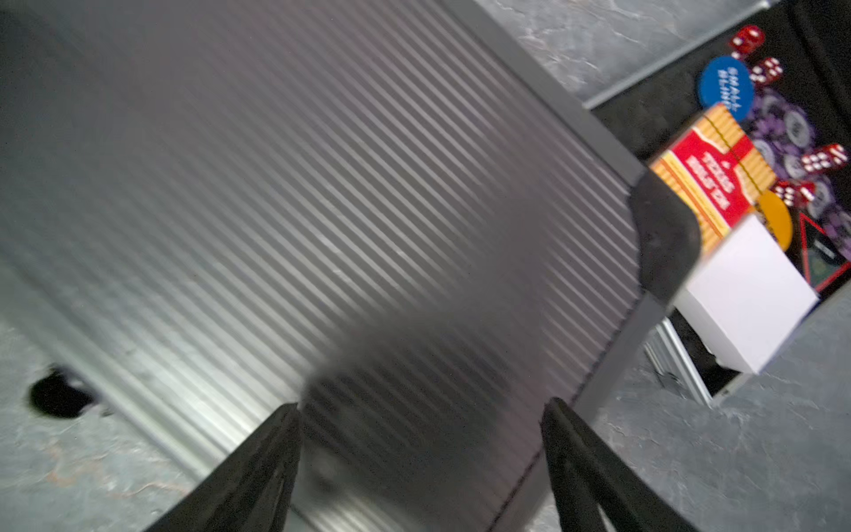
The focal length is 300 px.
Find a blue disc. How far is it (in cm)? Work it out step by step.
Pixel: (725, 84)
Opposite edges: (701, 75), (754, 96)
Size in pixels = sqrt((754 - 701)^2 + (96 - 75)^2) = 57 px
Real size: about 4.7 cm
Depth = focal length * real size / size in pixels = 300 * 4.7 / 57 = 24.7 cm
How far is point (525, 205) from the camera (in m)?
0.124
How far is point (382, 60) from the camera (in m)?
0.122
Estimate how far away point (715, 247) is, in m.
0.201
